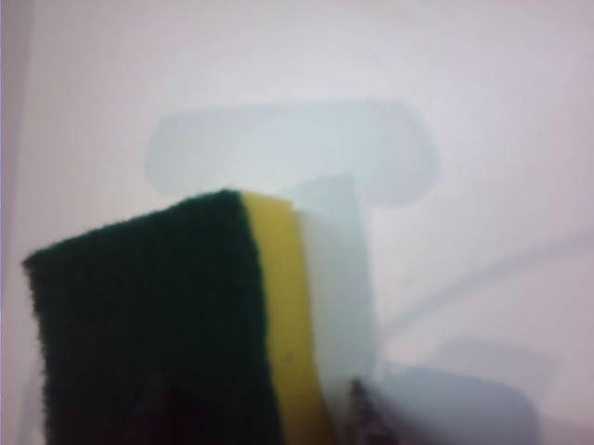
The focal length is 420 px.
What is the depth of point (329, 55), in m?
0.115
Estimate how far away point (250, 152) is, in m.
0.122
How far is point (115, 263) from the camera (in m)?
0.097
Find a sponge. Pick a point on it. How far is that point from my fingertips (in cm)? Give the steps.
Where the fingertips would meet: at (262, 385), depth: about 9.6 cm
Sponge: at (148, 325), depth: about 9.3 cm
Forward = object depth - fingertip depth = 9.3 - 9.6 = -0.3 cm
Right of the fingertips: about -2.5 cm
Down from the fingertips: about -1.4 cm
Total distance = sqrt(forward^2 + right^2 + down^2) = sqrt((-0.3)^2 + (-2.5)^2 + (-1.4)^2) = 2.9 cm
